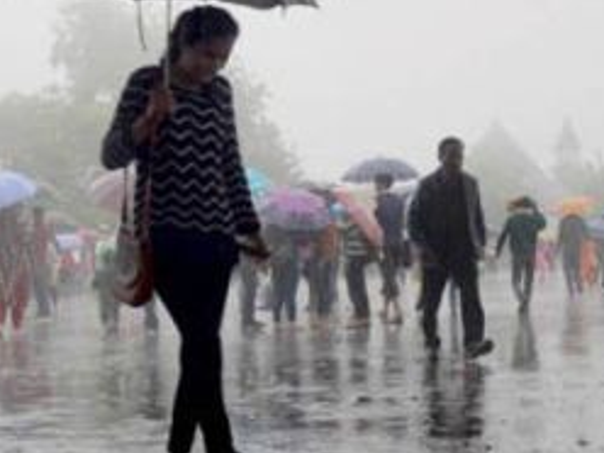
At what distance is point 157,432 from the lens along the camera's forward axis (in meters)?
9.85

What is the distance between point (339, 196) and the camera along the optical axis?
24.9 metres

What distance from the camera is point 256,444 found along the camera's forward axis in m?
9.13

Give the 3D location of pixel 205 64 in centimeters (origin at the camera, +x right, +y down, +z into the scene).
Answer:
(-38, -65, 737)

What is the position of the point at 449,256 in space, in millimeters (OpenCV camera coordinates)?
(1288, 267, 16501)

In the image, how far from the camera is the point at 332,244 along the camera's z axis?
84.8 feet

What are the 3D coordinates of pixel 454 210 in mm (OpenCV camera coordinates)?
(1332, -141, 16516)

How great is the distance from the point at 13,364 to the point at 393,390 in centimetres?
564

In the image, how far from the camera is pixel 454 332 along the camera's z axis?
20.5 meters

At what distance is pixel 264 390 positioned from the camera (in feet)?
42.0

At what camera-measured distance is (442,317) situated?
2673 cm

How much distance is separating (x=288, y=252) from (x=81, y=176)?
175ft

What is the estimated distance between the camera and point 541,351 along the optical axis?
17.1m

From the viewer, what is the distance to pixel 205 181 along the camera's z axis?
7.35 metres
